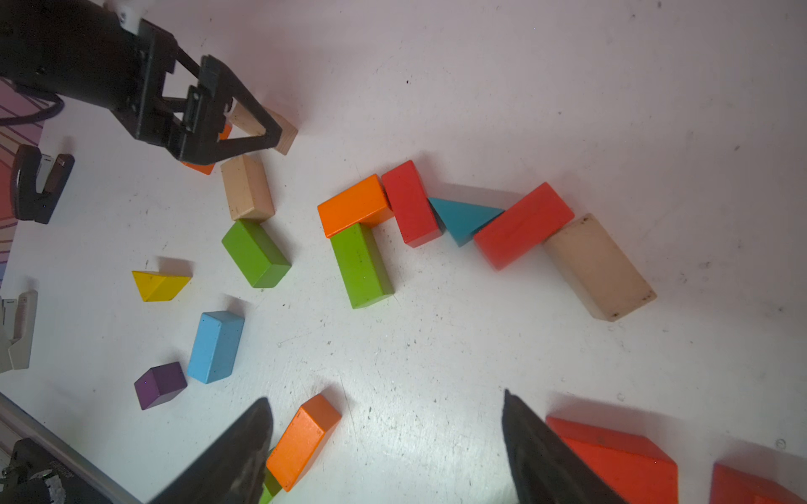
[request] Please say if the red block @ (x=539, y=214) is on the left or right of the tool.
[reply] right
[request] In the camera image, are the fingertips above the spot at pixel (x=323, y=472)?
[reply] yes
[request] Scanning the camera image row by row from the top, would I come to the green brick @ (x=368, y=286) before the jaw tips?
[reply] yes
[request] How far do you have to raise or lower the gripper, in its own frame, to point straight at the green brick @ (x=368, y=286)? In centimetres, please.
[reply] down by 3.6
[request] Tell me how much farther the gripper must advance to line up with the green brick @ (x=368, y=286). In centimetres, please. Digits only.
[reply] 12.8
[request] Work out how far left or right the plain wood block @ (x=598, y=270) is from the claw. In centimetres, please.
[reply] right by 12.9
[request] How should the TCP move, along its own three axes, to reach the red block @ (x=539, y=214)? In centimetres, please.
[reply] right by 9.9 / up by 2.3 / forward by 12.1
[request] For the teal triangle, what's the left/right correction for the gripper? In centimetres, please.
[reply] right by 5.2
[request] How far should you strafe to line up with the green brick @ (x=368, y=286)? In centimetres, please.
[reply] left by 2.1
